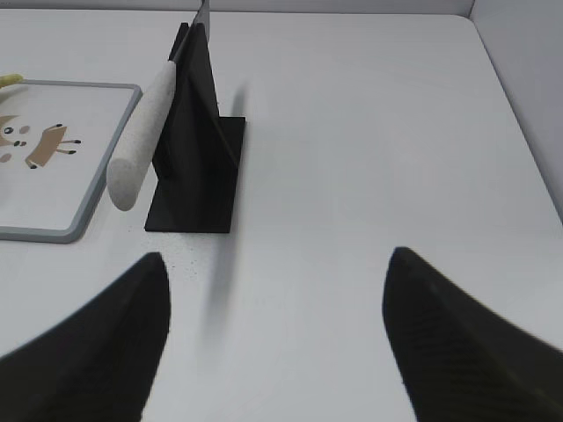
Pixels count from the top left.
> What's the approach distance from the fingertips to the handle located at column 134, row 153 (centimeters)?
The handle located at column 134, row 153: 14.7 cm.
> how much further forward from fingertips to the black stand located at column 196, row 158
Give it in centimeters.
Close to 27.2 cm.
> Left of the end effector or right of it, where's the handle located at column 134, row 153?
The handle located at column 134, row 153? left.
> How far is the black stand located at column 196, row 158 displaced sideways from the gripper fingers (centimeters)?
Close to 7.0 cm left.
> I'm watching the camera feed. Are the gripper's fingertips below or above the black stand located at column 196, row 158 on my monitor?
In the picture, the gripper's fingertips are below the black stand located at column 196, row 158.
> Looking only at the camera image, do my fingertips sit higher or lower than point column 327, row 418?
The fingertips are higher in the camera image.
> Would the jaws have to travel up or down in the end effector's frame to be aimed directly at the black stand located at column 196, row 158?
Shift down.
